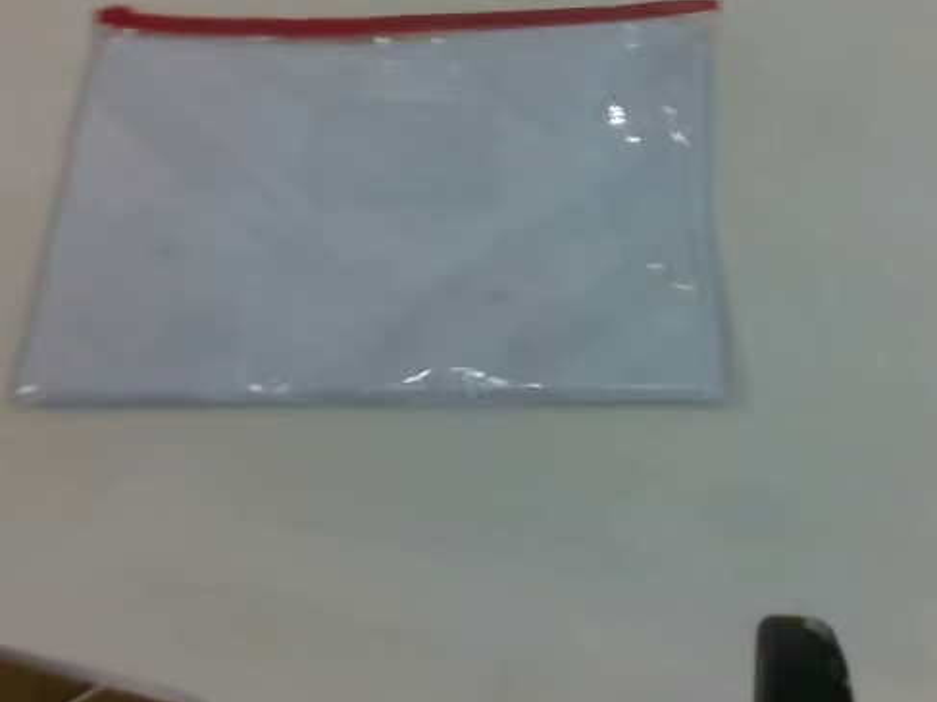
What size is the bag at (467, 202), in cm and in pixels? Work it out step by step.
True size ≈ 31.3 cm
Endpoints: (56, 204), (710, 201)
Size in the image = √((710 - 56)² + (204 - 201)²) = 654 px
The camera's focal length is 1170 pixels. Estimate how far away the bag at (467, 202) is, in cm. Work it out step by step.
Distance from the camera = focal length · true size / size in the image = 1170 · 31.3 / 654 = 56.0 cm
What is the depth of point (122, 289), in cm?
53.5
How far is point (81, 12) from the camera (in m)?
0.618
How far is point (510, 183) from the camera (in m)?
0.583
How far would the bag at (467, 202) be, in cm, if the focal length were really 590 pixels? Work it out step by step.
Distance from the camera = focal length · true size / size in the image = 590 · 31.3 / 654 = 28.2 cm
